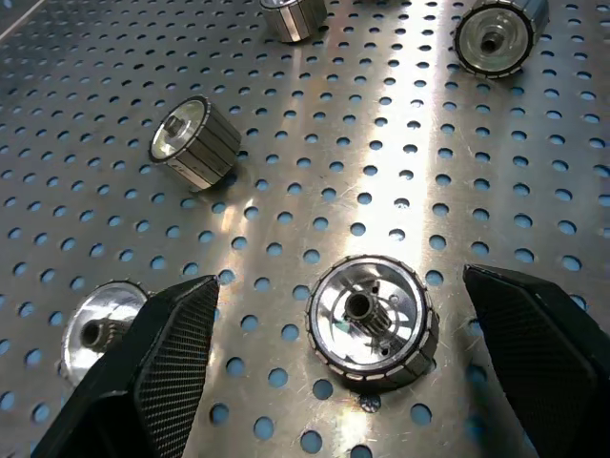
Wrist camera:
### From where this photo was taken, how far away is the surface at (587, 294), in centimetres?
12.1 cm

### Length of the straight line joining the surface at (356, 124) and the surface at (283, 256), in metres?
0.075 m

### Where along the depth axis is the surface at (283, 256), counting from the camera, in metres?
0.144 m

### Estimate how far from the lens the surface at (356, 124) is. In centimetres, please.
17.5 cm

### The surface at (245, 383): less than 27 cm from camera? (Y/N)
Y

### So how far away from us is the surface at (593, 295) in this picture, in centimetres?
12.0 cm

